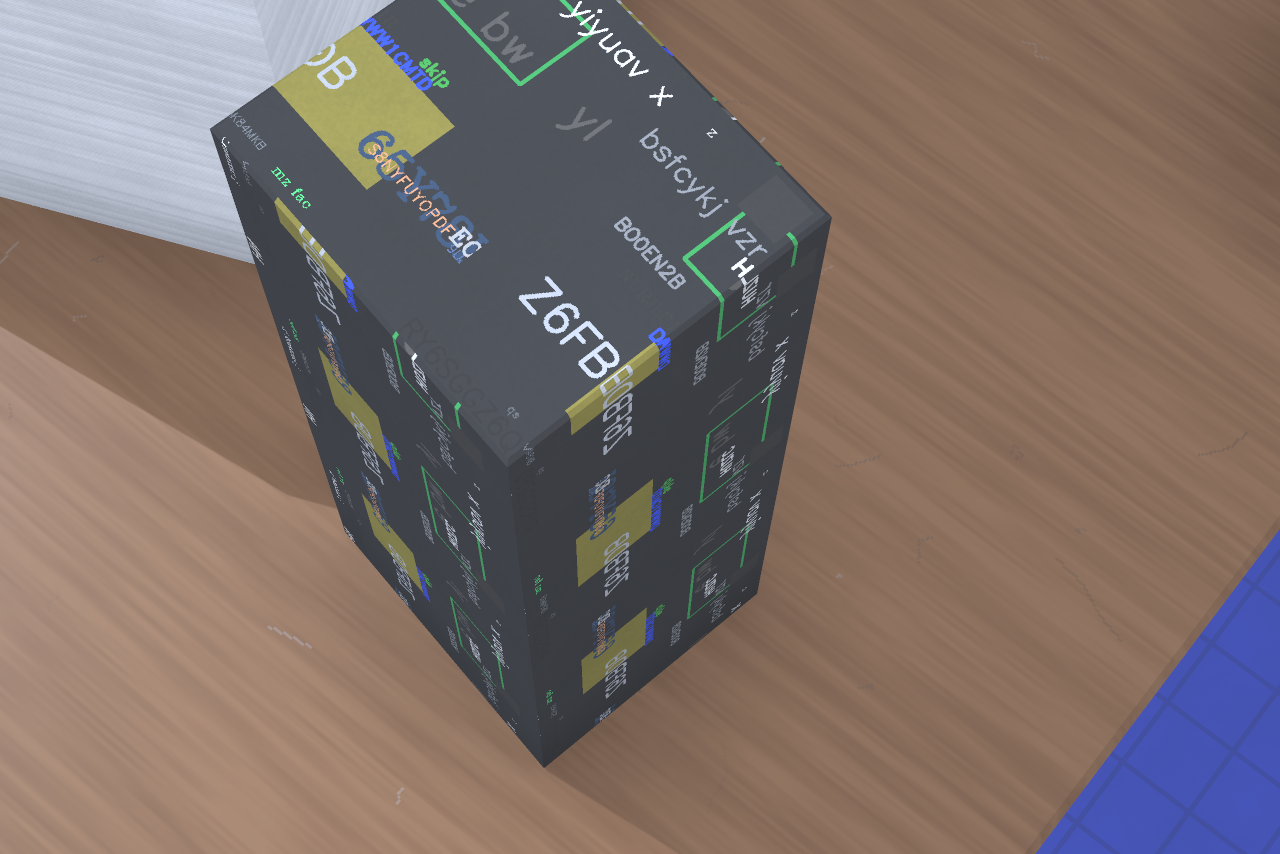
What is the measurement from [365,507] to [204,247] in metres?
0.113

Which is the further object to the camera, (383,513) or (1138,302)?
(1138,302)

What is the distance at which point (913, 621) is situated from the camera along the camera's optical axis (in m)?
0.526

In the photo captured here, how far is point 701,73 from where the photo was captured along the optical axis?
58.1 cm

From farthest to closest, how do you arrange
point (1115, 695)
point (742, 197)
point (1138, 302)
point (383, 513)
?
point (1138, 302) → point (1115, 695) → point (383, 513) → point (742, 197)

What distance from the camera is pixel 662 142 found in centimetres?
35.2

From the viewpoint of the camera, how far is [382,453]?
41.6cm

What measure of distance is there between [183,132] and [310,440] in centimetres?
8.4

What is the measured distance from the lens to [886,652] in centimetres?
52.3

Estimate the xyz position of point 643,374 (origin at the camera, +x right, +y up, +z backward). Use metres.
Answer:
(0.001, 0.008, -0.343)

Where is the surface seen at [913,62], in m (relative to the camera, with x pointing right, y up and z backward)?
(0.072, 0.096, -0.583)

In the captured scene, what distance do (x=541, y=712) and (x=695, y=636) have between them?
0.198 ft

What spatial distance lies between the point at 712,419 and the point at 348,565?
0.548 ft

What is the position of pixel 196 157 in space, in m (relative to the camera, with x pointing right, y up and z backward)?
(-0.102, 0.062, -0.512)

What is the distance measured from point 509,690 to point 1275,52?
0.272 meters

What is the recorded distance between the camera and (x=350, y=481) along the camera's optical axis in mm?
472

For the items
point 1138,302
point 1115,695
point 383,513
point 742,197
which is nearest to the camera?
point 742,197

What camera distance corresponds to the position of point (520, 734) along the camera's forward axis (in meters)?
0.507

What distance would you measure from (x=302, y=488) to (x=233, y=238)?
65 millimetres

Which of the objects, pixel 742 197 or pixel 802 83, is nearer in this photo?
pixel 742 197

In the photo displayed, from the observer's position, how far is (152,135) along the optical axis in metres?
0.507

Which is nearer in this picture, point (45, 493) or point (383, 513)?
point (383, 513)

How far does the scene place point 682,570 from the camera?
0.458 meters
